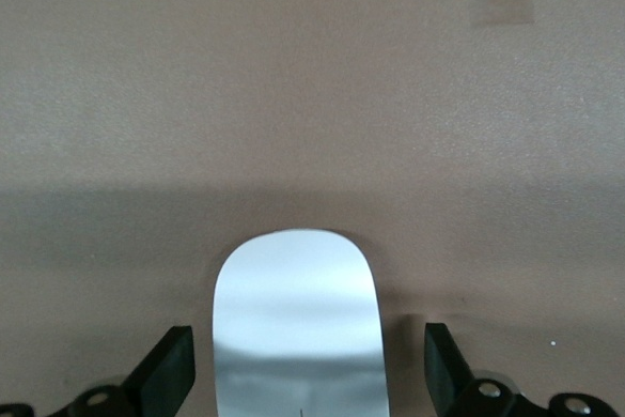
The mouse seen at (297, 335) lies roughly 23 mm from the fingertips.
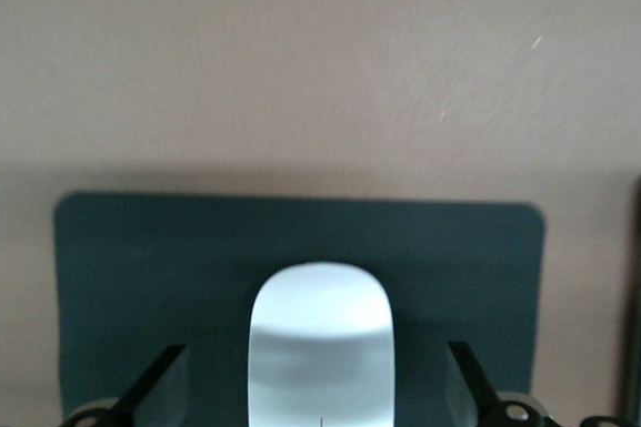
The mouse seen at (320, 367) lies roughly 14 mm from the fingertips.
